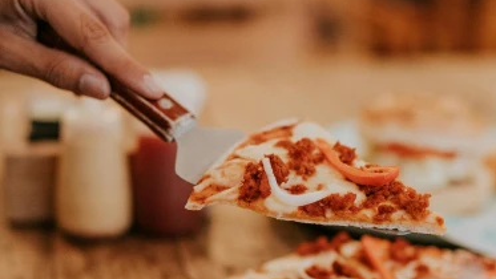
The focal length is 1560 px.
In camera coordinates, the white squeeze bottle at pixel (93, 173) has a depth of 104 centimetres.
